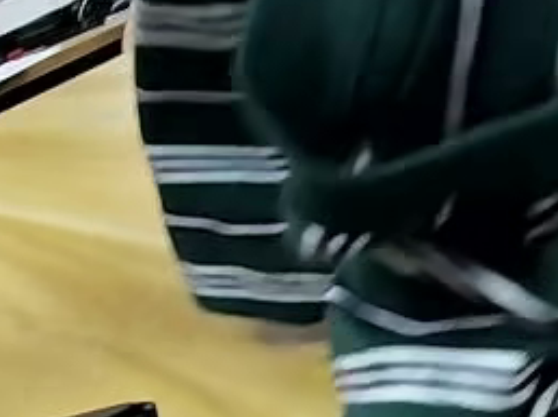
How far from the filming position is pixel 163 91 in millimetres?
200

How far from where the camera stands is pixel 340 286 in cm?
13.6

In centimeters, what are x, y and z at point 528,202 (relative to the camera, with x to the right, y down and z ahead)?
(4.1, -0.1, 10.7)

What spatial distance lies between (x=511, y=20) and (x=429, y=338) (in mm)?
56

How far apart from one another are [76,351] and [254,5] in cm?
19.2

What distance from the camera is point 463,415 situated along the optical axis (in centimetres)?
11.5

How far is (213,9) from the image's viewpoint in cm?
18.6

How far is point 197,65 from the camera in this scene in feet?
0.64

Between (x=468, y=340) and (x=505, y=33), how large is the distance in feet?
0.17

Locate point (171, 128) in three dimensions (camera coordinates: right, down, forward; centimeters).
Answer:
(-3.0, -2.1, 20.3)

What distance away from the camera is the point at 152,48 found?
0.642 feet

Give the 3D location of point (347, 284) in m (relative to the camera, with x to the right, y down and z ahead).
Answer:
(0.014, 0.015, 0.134)

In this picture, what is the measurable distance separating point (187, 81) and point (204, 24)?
0.02 meters

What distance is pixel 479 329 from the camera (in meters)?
0.12

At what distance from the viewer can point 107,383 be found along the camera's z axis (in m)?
0.23

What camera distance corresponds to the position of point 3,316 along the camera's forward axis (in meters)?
0.33

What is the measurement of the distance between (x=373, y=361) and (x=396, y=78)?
0.177 feet
